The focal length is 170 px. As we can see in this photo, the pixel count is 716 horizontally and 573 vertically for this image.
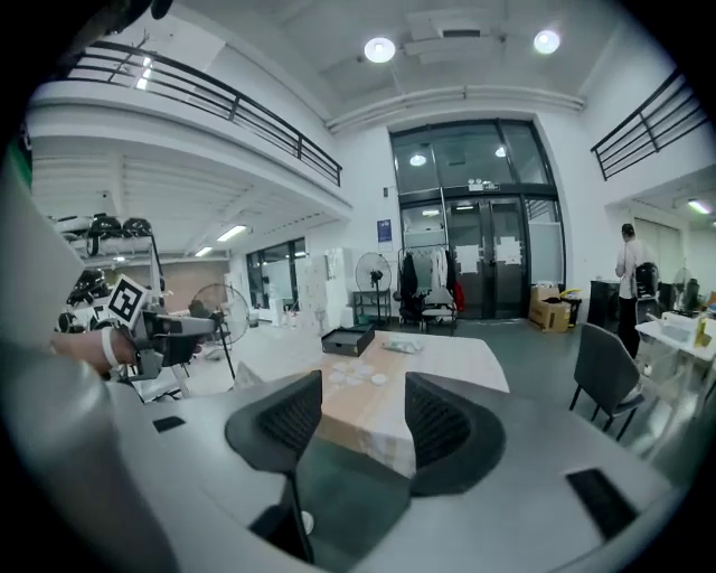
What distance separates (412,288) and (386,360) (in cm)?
286.3

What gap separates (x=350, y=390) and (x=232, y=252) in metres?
7.484

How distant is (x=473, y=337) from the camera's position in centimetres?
244.4

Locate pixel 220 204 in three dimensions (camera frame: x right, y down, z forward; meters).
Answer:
(-2.591, -1.587, 2.387)

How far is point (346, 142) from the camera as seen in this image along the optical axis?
3.452 meters

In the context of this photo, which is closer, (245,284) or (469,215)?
(469,215)

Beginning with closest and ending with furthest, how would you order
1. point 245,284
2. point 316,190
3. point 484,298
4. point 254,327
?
1. point 316,190
2. point 484,298
3. point 254,327
4. point 245,284

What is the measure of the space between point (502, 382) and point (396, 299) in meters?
2.892

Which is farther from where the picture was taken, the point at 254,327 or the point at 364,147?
the point at 254,327

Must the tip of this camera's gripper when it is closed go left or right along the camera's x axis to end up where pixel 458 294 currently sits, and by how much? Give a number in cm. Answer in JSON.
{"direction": "right", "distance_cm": 175.1}

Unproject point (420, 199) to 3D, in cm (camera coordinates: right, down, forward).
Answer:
(124.5, -195.0, 328.7)

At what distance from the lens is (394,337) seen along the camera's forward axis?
32.85 inches

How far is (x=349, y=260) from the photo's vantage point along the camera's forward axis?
3696 millimetres

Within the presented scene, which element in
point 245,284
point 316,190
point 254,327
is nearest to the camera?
point 316,190

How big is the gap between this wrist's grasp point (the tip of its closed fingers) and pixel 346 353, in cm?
72.8

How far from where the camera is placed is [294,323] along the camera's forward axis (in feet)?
14.262

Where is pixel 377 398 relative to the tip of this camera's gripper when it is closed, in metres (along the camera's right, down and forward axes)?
(0.057, 0.294, 0.382)

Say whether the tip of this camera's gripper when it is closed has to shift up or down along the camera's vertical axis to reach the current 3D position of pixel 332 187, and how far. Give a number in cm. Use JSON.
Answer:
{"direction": "up", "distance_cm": 196.8}

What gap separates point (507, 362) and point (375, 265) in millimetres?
2686

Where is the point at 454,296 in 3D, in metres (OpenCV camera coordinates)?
(1.692, 0.100, 2.877)

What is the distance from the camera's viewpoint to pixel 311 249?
4.192 meters

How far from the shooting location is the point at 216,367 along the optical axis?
237.0 centimetres

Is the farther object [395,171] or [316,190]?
[395,171]

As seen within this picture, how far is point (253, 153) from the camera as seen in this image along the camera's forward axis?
1.495 m

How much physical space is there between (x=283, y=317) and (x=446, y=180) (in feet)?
17.801

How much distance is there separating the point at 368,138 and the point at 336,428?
4926mm

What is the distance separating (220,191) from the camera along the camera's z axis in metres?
2.037
